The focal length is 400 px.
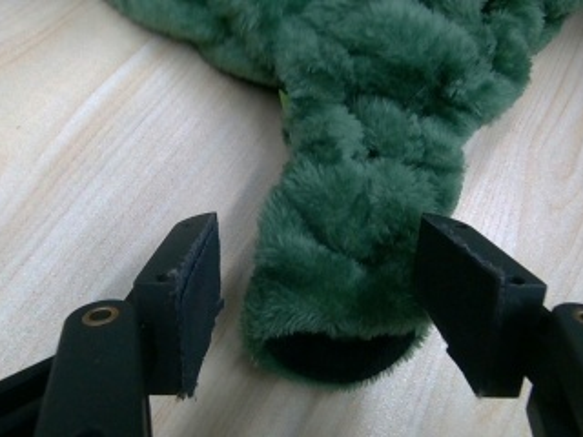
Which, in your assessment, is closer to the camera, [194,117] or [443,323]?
[443,323]

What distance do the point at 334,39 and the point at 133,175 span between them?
0.250 feet

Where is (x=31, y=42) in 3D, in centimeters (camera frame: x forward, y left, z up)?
(13.7, 9.1, 6.2)

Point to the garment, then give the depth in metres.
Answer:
(354, 237), 0.095 metres

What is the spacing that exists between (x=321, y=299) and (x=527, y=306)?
0.134 ft

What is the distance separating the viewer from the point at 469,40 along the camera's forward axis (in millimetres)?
120

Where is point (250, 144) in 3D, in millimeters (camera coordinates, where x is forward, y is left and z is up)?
(137, 14, 26)

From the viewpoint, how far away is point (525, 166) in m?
0.151

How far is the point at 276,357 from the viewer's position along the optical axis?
9.4cm

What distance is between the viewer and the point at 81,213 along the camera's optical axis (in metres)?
0.120

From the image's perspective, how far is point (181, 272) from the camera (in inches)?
2.71

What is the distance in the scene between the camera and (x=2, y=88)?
0.130 metres

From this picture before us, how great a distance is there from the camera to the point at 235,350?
0.115 metres

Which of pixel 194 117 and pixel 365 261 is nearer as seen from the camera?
pixel 365 261

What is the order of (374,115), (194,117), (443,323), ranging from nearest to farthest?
1. (443,323)
2. (374,115)
3. (194,117)

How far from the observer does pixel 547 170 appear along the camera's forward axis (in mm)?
153

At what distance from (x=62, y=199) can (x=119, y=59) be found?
55mm
